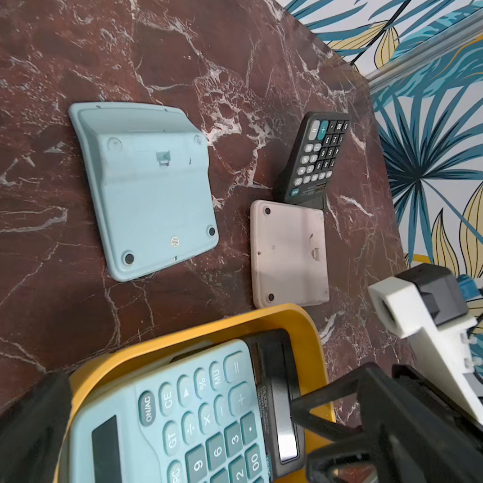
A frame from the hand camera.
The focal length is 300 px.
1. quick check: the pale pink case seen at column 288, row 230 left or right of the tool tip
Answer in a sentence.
For the pale pink case seen at column 288, row 230, it's right.
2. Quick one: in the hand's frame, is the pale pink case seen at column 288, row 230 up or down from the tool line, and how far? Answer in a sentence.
The gripper's vertical error to the pale pink case seen at column 288, row 230, expressed in its own frame, is 4 in down.
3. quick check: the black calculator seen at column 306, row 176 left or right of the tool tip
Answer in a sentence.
For the black calculator seen at column 306, row 176, it's right.
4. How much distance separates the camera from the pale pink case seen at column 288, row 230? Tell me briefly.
Estimated at 15 in.
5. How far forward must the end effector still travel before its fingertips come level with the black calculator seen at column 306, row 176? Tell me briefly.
Around 13 in forward.
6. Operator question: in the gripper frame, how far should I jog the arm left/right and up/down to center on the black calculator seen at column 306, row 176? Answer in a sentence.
In the gripper frame, pointing the fingers straight at the black calculator seen at column 306, row 176 calls for a shift of 5 in right and 2 in down.
